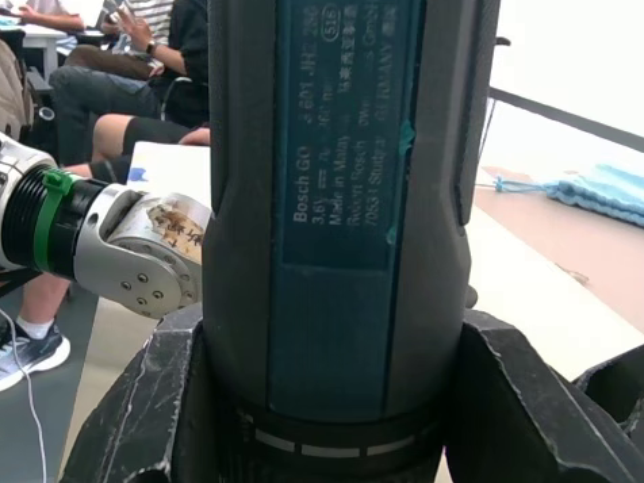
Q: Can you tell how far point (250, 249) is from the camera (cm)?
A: About 6.5 centimeters.
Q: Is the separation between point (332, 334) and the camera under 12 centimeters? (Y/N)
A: Y
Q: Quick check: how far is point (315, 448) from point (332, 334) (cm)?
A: Looks like 1.7 centimeters.
